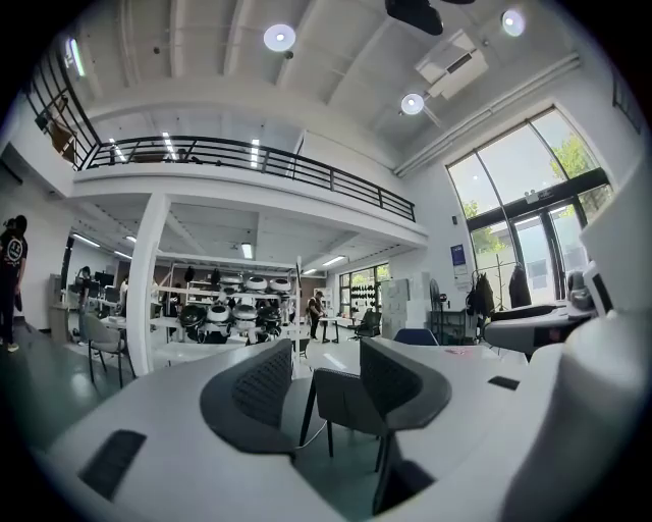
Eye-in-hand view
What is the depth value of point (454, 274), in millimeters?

Around 2996 millimeters.

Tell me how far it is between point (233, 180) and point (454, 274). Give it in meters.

Around 4.724 meters.

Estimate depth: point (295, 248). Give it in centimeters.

Around 466.3 centimeters.

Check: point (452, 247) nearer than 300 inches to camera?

Yep.

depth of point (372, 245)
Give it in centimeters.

Around 457.2 centimeters.

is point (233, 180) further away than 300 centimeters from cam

Nope.

